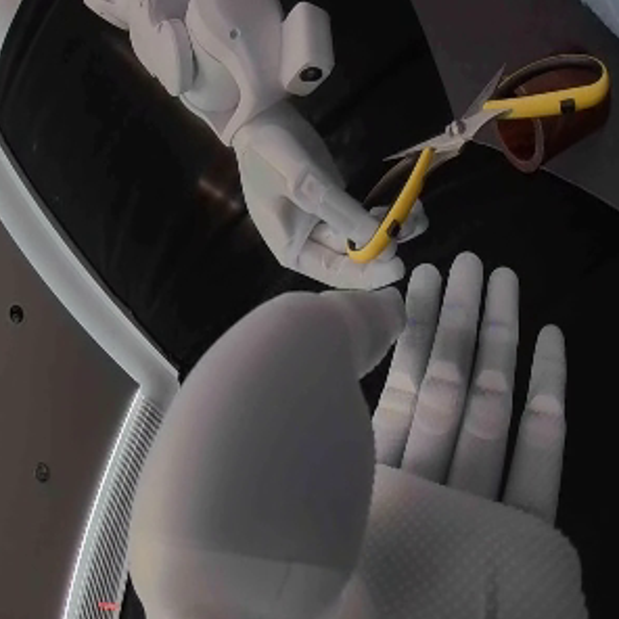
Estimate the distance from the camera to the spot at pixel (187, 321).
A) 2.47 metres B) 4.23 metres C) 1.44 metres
C) 1.44 metres
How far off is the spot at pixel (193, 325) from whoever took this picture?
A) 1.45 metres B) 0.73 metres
A) 1.45 metres
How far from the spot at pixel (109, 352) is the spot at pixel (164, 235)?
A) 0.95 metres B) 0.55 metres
B) 0.55 metres
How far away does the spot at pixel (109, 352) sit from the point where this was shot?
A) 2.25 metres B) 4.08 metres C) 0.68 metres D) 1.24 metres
D) 1.24 metres
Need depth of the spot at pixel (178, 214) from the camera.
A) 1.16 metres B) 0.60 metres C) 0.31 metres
A) 1.16 metres
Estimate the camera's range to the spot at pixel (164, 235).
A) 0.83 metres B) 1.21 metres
B) 1.21 metres
